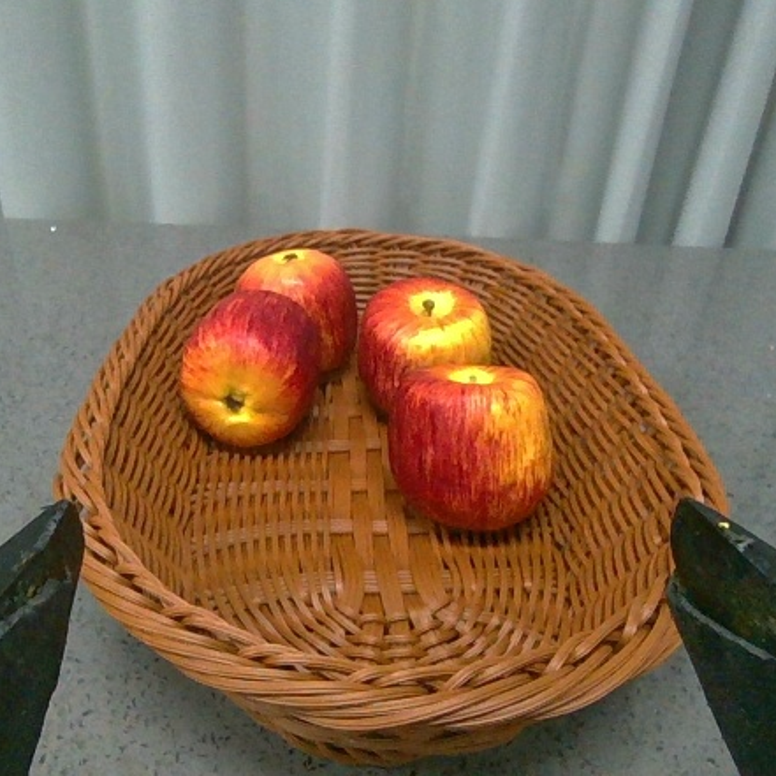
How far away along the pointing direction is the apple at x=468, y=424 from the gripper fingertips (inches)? It's 5.5 in.
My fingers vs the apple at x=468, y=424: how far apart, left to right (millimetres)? 54 mm to the right, more or less.
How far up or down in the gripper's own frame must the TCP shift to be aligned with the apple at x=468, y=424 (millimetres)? The gripper should go 82 mm down.
